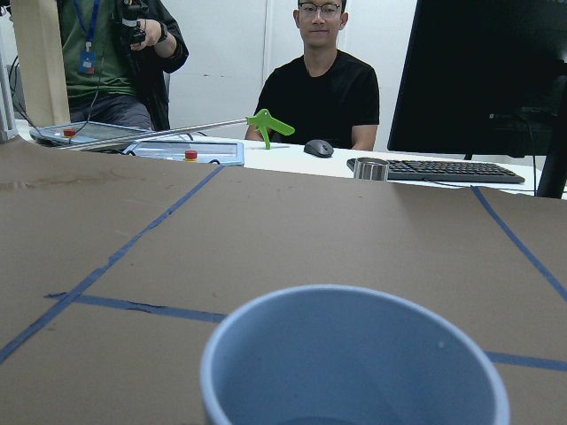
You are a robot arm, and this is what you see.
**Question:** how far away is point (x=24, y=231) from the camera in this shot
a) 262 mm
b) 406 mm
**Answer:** b

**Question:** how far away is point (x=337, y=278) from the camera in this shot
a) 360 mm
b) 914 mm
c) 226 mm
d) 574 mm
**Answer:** a

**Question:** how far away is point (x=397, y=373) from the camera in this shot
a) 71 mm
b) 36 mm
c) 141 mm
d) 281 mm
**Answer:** c

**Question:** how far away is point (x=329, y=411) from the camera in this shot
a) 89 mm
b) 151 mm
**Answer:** b

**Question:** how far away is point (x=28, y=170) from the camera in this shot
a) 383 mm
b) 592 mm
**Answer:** b

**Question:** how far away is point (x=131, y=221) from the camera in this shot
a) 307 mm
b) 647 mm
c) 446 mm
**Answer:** c

